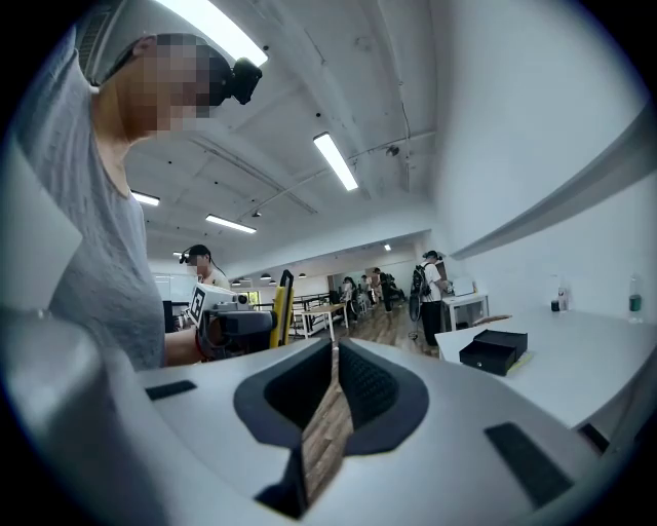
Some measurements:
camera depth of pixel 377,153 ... 2.2 metres
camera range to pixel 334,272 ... 5.5 metres
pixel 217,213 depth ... 3.6 metres
